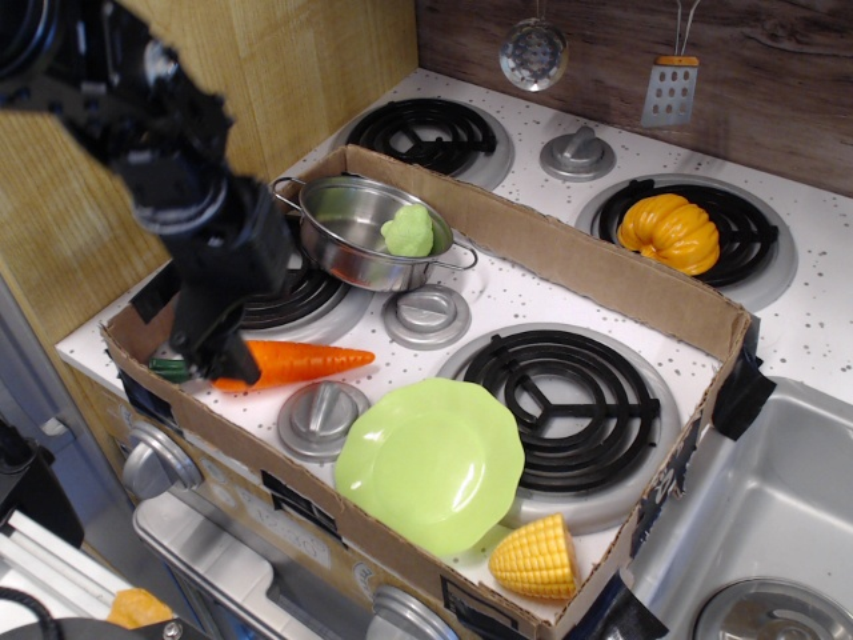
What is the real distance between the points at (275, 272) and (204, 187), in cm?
5.0
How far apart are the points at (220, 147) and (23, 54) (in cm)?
12.8
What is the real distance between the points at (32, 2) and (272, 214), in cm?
16.0
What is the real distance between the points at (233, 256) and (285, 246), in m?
0.029
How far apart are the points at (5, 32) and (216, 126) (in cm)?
13.2
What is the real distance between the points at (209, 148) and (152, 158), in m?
0.023
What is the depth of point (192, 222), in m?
0.333
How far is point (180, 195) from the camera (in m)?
0.328
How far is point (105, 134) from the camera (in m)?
0.322
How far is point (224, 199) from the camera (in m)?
0.340
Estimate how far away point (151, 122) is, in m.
0.318
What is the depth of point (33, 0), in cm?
20.1
